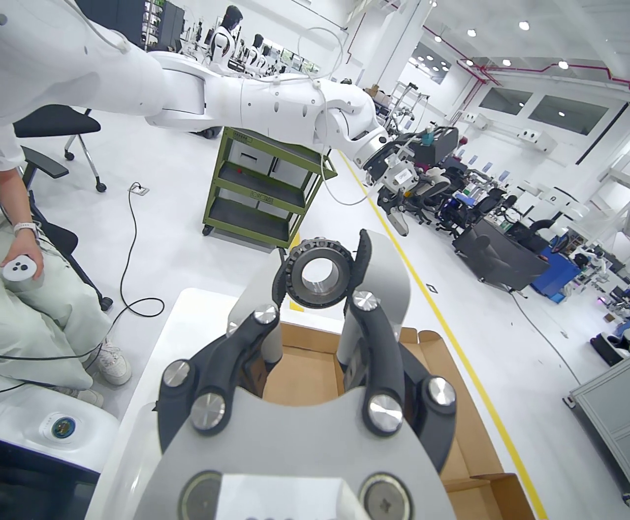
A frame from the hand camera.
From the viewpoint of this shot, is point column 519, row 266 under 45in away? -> no
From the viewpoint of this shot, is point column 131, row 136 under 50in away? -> no
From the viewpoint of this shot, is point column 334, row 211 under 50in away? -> no
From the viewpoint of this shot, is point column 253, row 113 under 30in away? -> yes
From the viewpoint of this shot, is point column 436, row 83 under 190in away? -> no
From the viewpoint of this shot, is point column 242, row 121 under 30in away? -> yes
